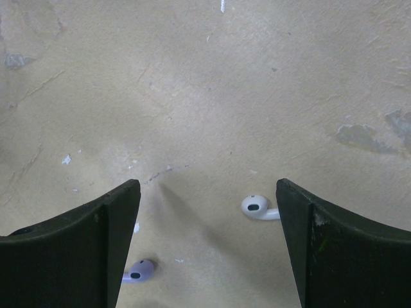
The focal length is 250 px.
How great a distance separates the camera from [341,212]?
0.304 feet

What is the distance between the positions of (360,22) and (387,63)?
28 mm

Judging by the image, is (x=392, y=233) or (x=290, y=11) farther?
(x=290, y=11)

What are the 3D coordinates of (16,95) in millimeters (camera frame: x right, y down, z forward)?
(-148, -48, 190)

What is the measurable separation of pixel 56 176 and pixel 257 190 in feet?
0.479

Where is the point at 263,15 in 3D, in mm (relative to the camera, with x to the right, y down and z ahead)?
(33, -87, 153)

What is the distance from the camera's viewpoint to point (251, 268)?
15.8cm

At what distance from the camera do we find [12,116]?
19.1 centimetres

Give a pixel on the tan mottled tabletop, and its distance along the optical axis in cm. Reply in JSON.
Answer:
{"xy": [192, 77], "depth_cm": 16.3}

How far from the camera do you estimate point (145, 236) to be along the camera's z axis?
0.172 meters

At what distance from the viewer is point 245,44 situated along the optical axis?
0.156 metres

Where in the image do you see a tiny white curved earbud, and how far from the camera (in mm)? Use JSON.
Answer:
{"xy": [257, 206], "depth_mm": 153}

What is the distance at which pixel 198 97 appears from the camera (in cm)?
16.2

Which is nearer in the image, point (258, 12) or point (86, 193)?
point (258, 12)

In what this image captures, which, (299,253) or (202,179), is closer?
(299,253)

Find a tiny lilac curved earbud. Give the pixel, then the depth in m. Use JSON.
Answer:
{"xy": [138, 271], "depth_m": 0.158}

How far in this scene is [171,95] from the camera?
0.544 feet

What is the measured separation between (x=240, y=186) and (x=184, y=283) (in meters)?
0.076

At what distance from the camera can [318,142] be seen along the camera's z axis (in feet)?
0.488

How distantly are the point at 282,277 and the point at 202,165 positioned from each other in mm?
85
